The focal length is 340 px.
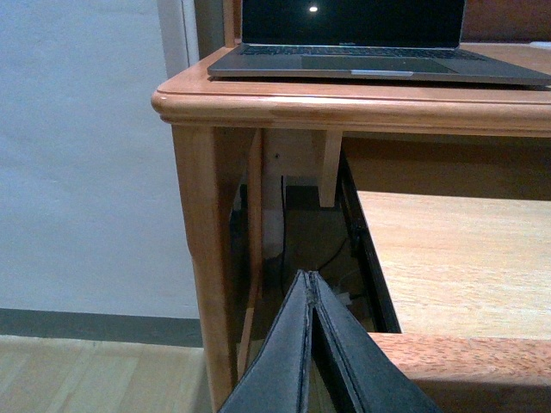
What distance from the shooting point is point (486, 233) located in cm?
25.9

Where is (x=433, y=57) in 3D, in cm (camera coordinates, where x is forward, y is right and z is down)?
(38.4, 17.8, -17.4)

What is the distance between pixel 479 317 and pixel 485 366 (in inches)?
2.22

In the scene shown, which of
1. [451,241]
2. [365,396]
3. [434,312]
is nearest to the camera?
[365,396]

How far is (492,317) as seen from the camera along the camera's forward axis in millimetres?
188

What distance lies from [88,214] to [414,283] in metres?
0.690

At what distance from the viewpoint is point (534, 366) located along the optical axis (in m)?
0.140

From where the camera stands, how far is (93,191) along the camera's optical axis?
2.225ft

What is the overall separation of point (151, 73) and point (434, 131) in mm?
466

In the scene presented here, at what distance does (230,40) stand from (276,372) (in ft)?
1.843

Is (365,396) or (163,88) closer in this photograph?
(365,396)

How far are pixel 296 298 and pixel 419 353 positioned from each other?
8.7 centimetres

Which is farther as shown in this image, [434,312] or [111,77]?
[111,77]

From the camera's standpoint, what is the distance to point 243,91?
0.277 m

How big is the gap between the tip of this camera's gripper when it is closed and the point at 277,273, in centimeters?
96.2

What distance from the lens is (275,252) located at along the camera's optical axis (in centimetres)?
101.0

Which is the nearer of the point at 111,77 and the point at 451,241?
the point at 451,241

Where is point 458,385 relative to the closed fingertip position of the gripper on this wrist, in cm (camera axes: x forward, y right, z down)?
(3.4, 6.4, 4.8)

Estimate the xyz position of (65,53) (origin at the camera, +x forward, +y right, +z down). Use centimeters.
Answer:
(55.0, -33.8, -25.5)

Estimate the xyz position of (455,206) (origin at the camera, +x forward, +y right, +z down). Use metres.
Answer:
(0.292, 0.155, -0.004)

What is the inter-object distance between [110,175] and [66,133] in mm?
104

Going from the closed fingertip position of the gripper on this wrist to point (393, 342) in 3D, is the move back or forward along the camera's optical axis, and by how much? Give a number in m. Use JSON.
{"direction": "forward", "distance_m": 0.044}

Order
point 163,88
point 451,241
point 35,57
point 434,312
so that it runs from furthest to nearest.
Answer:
point 35,57
point 163,88
point 451,241
point 434,312

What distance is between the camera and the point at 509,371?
0.138 m

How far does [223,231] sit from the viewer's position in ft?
1.230

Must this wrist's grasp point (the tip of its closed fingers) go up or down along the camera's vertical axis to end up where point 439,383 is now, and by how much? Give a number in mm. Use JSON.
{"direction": "down", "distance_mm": 47}

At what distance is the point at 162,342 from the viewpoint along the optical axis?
0.921m
